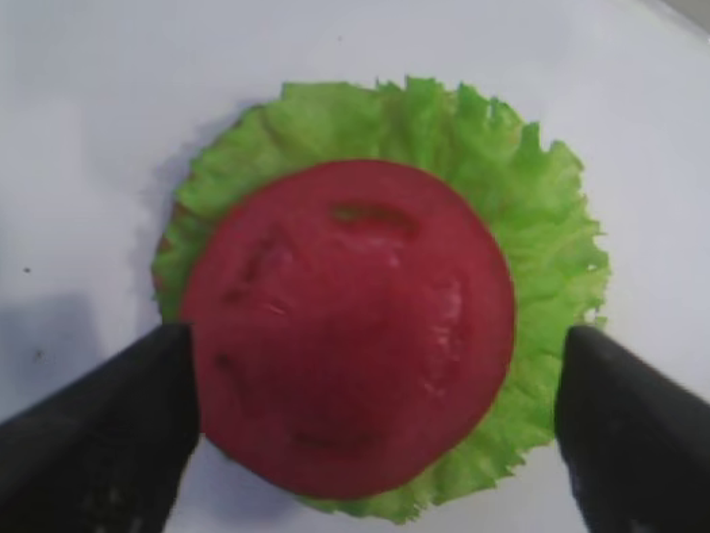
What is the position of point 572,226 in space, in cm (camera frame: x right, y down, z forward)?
(5.7, -1.0, 17.1)

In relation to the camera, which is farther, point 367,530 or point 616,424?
point 367,530

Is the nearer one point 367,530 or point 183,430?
point 183,430

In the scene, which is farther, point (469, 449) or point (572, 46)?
point (572, 46)

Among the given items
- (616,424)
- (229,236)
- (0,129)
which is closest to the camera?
(616,424)

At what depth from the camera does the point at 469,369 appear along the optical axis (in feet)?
0.515

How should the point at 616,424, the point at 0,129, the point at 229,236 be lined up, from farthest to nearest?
the point at 0,129, the point at 229,236, the point at 616,424

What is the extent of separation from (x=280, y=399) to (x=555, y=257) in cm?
7.9

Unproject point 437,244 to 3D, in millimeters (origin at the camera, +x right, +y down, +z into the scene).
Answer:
(19, -5, 154)

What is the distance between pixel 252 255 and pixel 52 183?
0.222 feet

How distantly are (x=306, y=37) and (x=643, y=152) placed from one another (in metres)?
0.106

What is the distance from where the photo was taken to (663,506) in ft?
0.271

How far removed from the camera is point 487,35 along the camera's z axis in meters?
0.191

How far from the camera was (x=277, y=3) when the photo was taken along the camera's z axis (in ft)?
0.607

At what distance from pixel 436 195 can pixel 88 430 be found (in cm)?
9.9

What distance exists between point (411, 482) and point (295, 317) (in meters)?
0.057

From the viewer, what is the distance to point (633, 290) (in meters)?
0.198

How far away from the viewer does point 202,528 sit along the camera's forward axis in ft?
0.618

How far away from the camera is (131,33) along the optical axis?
0.596ft

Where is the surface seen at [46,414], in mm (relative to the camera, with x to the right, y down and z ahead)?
(-39, 19, 87)

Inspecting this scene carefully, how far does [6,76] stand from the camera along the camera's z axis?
179mm

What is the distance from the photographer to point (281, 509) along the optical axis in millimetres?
191

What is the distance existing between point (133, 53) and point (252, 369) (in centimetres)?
9.5
